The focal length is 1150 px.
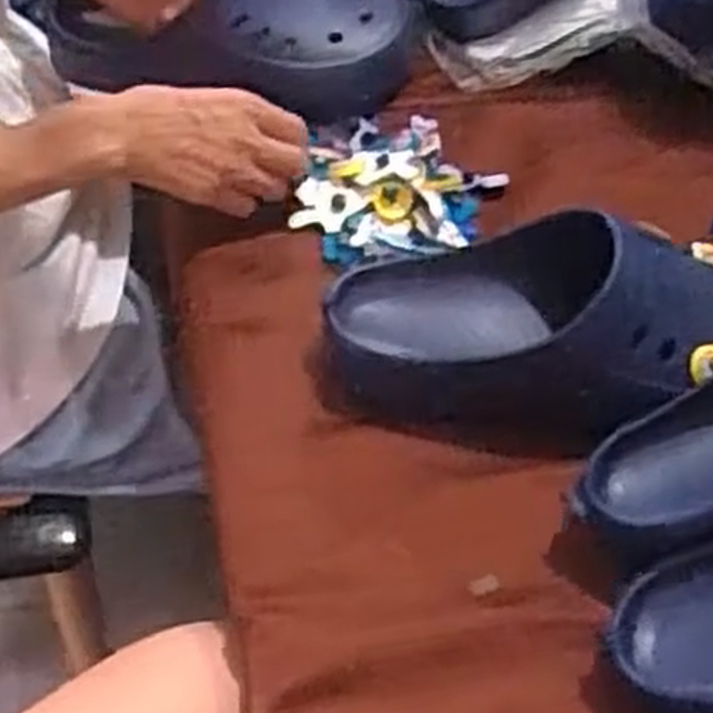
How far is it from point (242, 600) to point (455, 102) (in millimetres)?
439

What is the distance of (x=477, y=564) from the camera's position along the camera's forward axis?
0.60m

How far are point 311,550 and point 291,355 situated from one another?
13.3 cm

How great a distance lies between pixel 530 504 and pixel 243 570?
0.16 metres

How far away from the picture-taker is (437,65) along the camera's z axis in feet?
2.78

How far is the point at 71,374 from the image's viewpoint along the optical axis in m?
0.82

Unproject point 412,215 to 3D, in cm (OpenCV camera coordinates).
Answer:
(3.6, -9.0, 73.6)

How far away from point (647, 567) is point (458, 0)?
0.50 metres

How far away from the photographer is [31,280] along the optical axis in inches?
33.16

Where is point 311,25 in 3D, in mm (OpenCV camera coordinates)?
(-32, -235, 815)

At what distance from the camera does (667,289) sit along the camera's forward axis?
632mm

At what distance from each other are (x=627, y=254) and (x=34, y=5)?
0.47m

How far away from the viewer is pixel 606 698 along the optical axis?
21.64 inches

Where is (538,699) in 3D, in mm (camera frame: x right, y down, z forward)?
(87, 164, 552)

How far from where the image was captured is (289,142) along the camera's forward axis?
72.8 cm

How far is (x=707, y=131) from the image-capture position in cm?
80.8

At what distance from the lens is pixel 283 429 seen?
656 mm
